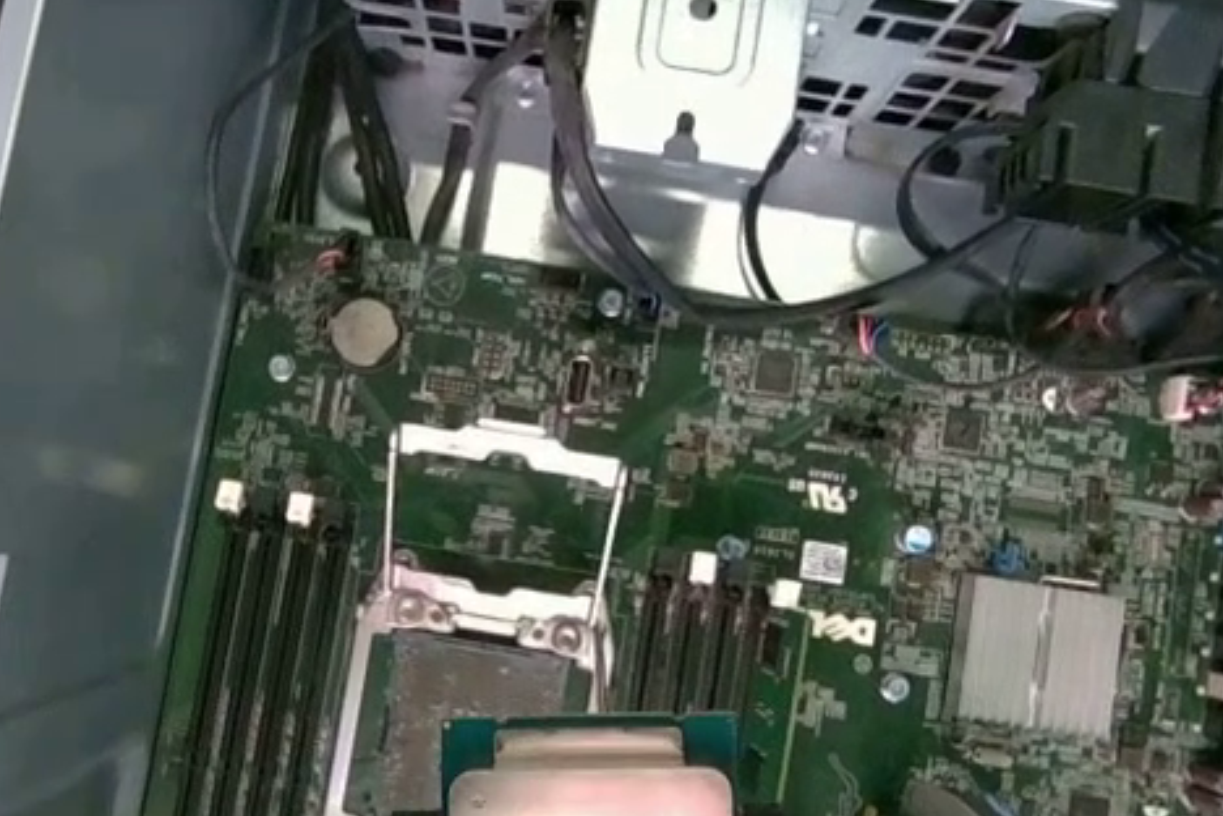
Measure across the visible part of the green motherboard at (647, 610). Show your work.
True span ≈ 30.4 cm
Endpoints: (183, 592), (1212, 632)
Span in pixels = √((1212 − 183)² + (632 − 592)²) = 1030 px
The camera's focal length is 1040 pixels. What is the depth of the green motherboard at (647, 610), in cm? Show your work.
Distance from the camera = focal length × true span ÷ span in pixels = 1040 × 30.4 ÷ 1030 = 30.7 cm
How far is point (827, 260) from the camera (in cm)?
32.8
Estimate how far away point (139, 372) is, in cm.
25.3
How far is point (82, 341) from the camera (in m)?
0.215
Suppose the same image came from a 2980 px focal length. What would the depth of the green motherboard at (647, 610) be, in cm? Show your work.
Distance from the camera = focal length × true span ÷ span in pixels = 2980 × 30.4 ÷ 1030 = 88.0 cm
